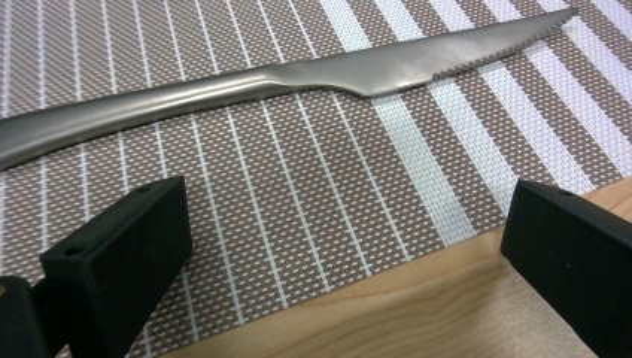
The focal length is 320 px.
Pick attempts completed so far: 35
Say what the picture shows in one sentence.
The picture shows a metal knife on a striped woven mat, with black gripper fingers in the foreground.
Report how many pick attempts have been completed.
35 pick attempts have been completed.
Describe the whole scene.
A metal knife with a partly serrated edge lies across a brown-and-white striped woven mat. The mat rests on a light wooden surface, which shows along the lower right. Two black gripper fingers reach in from the left and right sides.
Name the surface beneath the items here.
It is a light wooden surface, mostly covered by a striped woven mat.
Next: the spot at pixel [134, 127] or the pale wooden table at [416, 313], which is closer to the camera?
the pale wooden table at [416, 313]
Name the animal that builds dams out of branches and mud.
The beaver.
